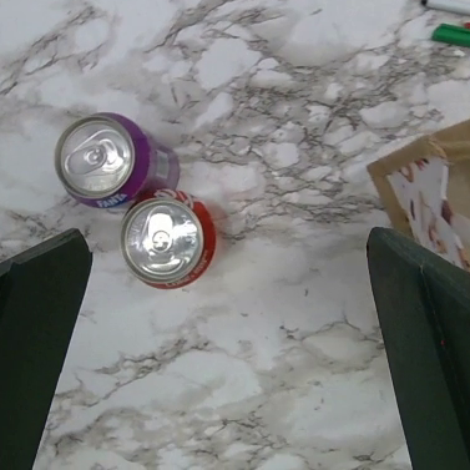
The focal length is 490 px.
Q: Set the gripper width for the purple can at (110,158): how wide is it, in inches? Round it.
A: 3 in
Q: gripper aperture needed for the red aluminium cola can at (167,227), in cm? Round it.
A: 6 cm
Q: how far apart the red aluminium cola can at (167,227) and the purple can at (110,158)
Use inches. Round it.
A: 2 in
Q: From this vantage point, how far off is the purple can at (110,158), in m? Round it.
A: 0.31 m
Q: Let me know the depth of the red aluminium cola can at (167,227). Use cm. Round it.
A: 31 cm
